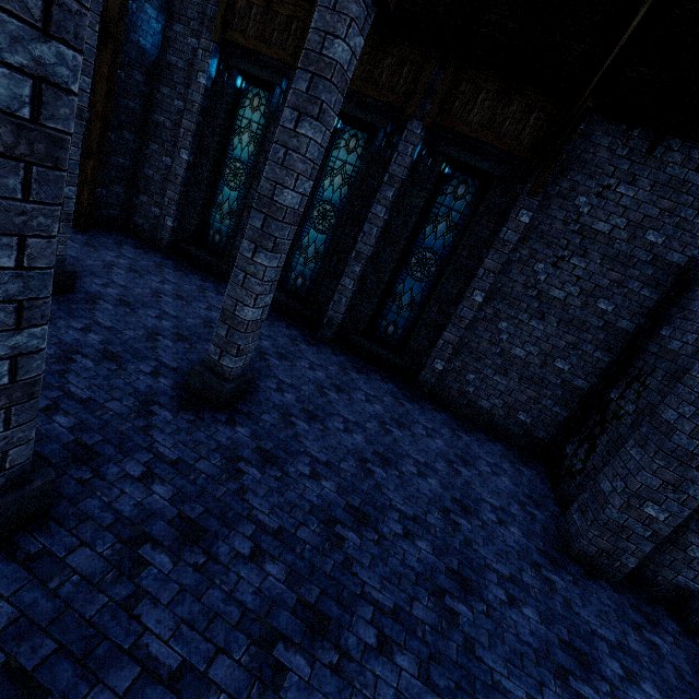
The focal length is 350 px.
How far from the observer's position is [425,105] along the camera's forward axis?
780cm

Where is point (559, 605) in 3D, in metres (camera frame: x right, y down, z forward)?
(2.86, 3.49, 4.76)

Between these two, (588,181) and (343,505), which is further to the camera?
(588,181)

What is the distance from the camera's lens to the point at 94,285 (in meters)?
7.27

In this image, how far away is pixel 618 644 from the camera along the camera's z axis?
458 cm

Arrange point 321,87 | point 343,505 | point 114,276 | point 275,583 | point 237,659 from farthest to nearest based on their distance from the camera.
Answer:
point 114,276 > point 343,505 > point 321,87 > point 275,583 > point 237,659

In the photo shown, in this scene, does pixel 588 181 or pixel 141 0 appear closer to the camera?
pixel 588 181

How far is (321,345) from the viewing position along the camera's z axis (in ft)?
31.3

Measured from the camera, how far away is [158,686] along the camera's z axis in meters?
2.49

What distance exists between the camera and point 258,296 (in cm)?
484

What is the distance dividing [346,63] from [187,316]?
19.0 ft

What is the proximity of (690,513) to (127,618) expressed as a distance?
7.46 meters

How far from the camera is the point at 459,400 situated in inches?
358

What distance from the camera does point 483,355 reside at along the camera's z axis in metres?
8.66

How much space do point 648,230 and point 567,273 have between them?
1592 millimetres

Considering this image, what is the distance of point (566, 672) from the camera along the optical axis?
392 cm

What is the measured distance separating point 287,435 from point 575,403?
6862mm

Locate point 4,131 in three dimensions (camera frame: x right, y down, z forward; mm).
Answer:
(-1703, -1077, 1728)

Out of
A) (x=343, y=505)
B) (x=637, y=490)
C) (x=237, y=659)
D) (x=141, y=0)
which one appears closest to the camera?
(x=237, y=659)

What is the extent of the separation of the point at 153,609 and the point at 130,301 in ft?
20.2

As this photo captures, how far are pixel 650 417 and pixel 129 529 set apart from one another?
7.35m

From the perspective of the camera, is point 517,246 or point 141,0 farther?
point 141,0

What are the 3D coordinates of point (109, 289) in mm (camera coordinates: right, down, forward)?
(-5056, -1255, 7371)
